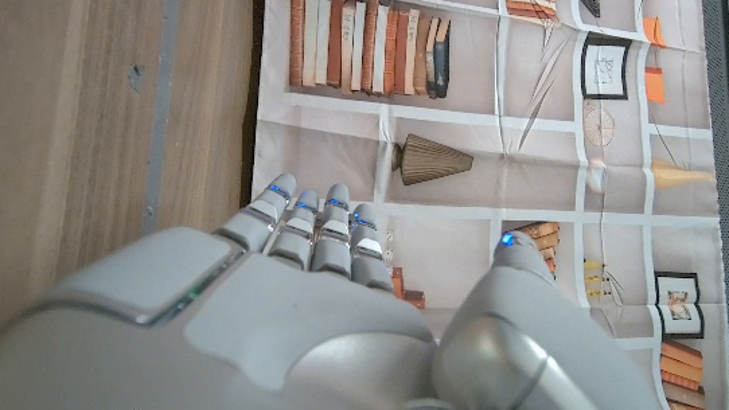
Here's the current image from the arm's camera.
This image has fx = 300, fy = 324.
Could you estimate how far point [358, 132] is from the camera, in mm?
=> Looks like 452mm.
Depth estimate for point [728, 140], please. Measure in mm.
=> The depth is 972mm.
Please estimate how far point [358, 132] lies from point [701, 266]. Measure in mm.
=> I'd say 670mm.
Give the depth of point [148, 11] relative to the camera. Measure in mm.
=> Maybe 205mm.
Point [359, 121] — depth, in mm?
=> The camera is 454mm from point [359, 121].
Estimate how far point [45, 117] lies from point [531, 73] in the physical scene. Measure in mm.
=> It's about 594mm.
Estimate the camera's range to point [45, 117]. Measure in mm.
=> The camera is 138mm from point [45, 117].
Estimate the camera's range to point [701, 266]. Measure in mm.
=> It's 525mm away.
